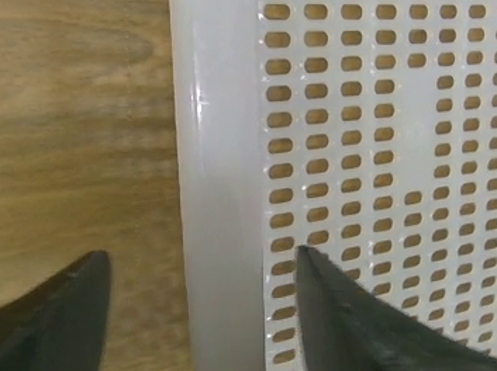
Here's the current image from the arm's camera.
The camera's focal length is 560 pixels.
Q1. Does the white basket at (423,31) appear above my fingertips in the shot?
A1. Yes

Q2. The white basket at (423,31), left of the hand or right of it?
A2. Right

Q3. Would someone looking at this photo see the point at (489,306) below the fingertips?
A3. Yes

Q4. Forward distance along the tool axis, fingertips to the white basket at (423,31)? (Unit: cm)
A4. ~11.3 cm

